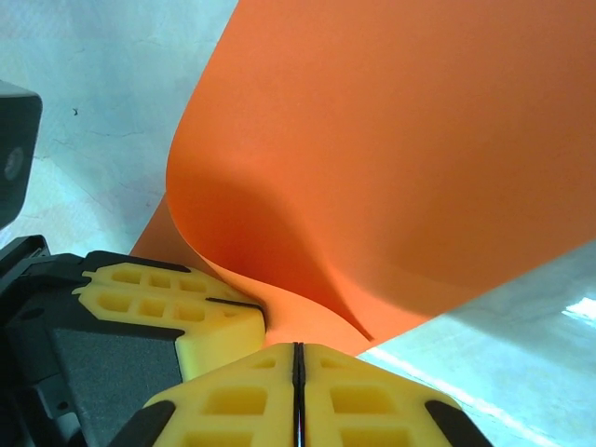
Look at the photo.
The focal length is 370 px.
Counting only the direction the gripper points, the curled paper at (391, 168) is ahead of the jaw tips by 2.0cm.
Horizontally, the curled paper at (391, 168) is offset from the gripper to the right.
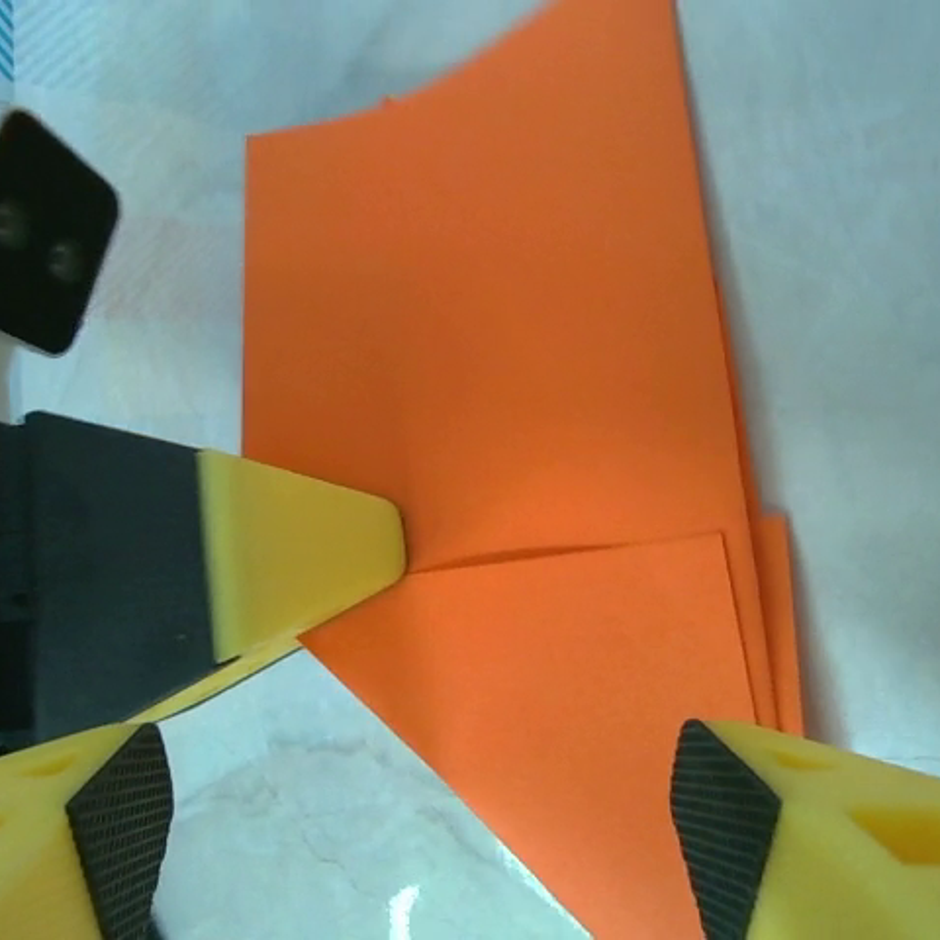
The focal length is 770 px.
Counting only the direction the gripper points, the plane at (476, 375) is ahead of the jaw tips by 7.3cm.
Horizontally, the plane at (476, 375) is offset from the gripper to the right.
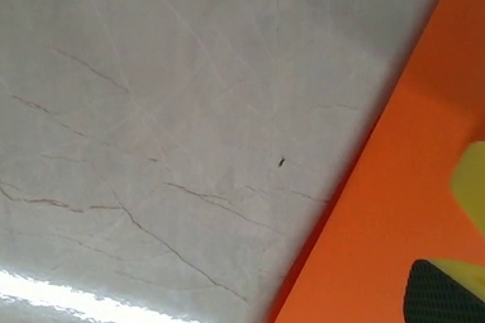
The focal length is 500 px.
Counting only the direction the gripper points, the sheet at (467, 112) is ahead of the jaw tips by 10.1cm.
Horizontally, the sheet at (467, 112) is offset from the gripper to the right.
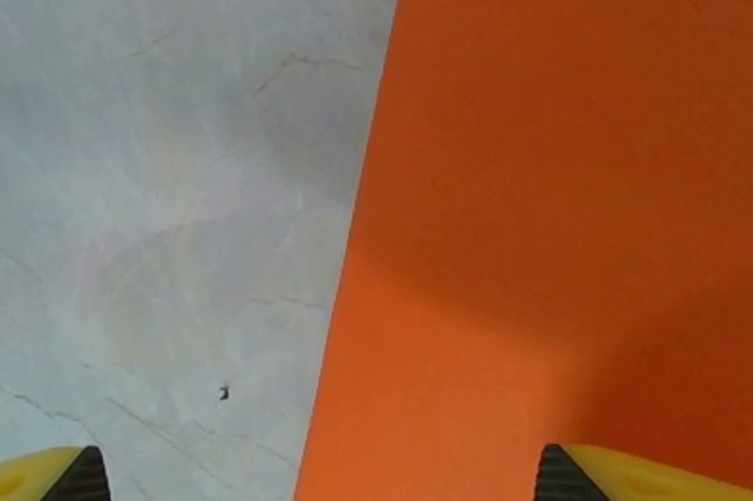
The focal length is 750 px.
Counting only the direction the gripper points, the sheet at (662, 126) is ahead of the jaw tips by 1.6cm.
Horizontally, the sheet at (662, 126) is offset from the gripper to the right.
